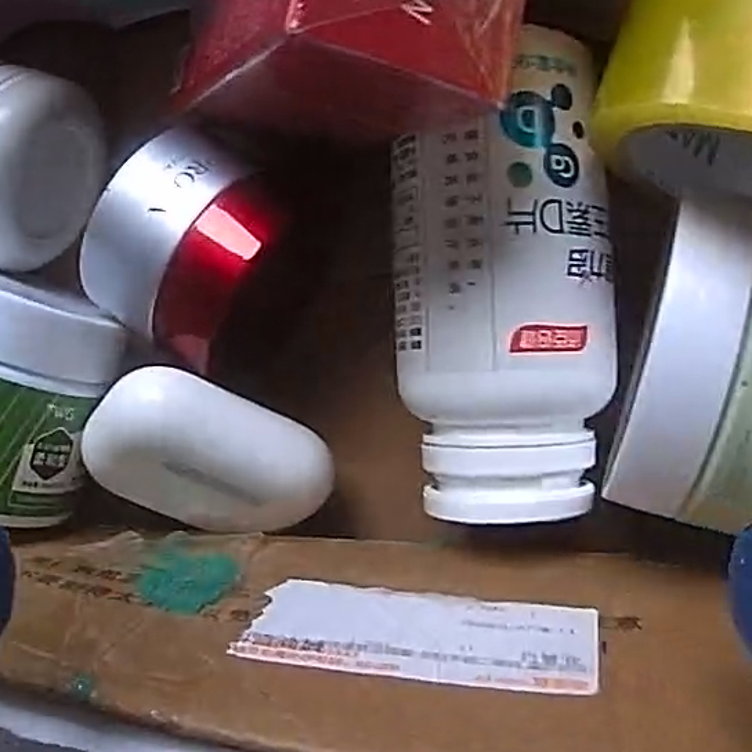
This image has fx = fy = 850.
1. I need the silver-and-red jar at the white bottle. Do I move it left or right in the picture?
right
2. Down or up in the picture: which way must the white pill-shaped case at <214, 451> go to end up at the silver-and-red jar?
up
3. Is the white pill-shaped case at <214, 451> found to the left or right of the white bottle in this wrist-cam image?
left
